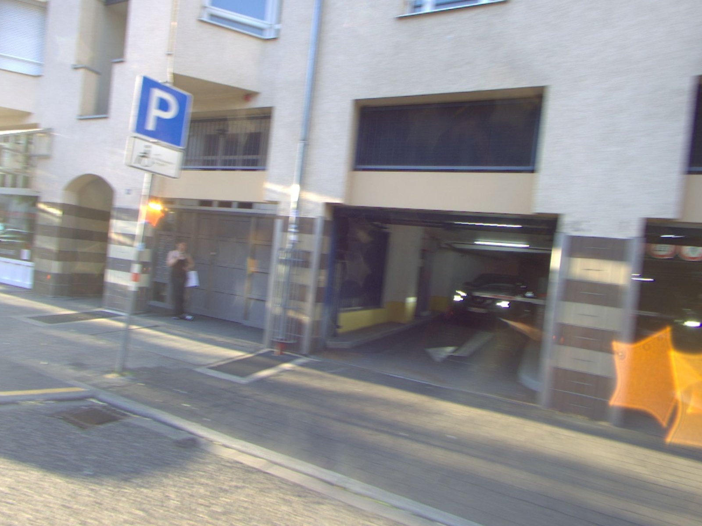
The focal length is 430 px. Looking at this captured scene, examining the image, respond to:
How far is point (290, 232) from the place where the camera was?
6796mm

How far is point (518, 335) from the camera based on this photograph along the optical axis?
1206 cm

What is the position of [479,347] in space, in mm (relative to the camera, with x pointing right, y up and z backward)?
(2743, -1752, -9361)

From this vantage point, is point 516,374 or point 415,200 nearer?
point 415,200

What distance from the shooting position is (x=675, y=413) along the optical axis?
5.83 metres

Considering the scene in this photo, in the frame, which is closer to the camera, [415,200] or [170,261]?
[415,200]

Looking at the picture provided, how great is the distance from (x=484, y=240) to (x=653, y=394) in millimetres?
6951

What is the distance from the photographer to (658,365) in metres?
9.54

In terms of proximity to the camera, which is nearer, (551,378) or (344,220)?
(551,378)

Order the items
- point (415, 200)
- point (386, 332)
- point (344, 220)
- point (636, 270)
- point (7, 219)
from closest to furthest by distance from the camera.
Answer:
1. point (636, 270)
2. point (415, 200)
3. point (344, 220)
4. point (386, 332)
5. point (7, 219)

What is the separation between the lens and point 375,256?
32.6 ft

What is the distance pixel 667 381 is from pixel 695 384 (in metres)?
0.50

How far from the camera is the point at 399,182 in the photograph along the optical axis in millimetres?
6323

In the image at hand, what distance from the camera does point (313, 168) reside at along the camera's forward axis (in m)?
6.70

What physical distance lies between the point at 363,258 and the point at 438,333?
9.93 ft

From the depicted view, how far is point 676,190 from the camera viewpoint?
4.89 meters

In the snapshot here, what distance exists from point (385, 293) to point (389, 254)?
92 cm

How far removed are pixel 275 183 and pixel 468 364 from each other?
4.40 m

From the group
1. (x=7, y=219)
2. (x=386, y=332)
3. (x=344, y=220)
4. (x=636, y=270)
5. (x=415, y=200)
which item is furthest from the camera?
(x=7, y=219)

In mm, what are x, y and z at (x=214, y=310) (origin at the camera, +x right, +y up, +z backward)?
(-2956, -992, -9200)

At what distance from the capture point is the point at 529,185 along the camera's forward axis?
18.4ft

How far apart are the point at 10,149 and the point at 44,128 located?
2.84 ft

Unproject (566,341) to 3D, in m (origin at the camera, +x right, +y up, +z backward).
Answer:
(2.53, -0.89, -5.20)
